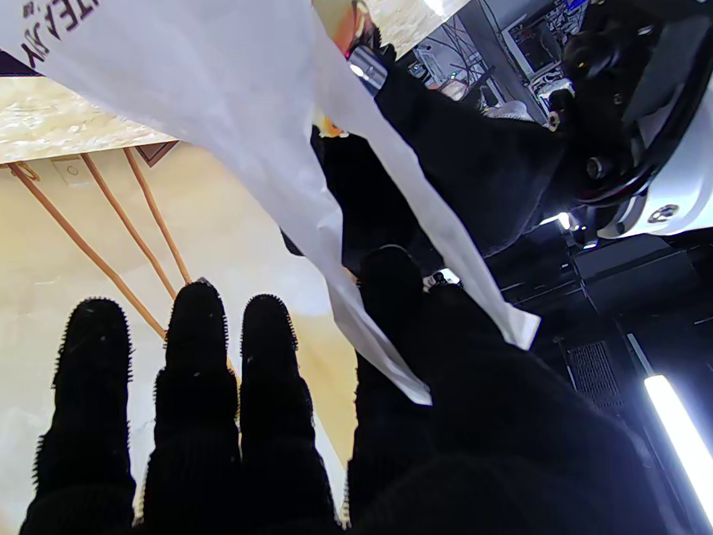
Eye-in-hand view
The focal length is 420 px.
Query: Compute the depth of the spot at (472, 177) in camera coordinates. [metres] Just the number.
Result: 0.169
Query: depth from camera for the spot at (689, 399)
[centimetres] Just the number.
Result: 198.6
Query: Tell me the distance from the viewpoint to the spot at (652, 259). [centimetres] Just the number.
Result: 289.0
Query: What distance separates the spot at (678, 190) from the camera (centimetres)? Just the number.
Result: 19.3
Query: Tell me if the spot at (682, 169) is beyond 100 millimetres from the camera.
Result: Yep.
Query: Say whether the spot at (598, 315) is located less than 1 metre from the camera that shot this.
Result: Nope.
